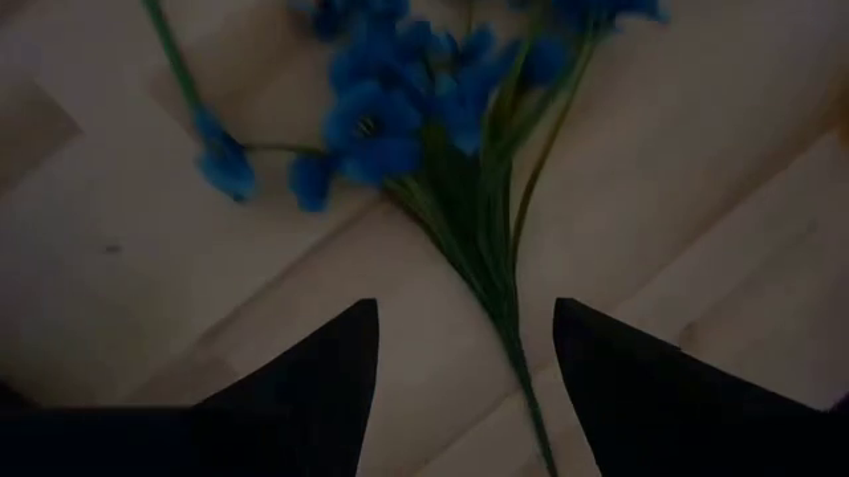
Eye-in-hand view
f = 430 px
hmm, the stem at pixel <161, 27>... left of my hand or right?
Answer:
Left.
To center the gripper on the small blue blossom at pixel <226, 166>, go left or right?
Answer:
Left.
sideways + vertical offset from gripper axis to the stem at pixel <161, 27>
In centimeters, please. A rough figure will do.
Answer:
11 cm to the left / 8 cm up.
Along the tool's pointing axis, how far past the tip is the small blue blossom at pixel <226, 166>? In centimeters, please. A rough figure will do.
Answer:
Approx. 8 cm.
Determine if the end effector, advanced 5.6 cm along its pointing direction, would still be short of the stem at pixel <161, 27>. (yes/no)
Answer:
Yes.
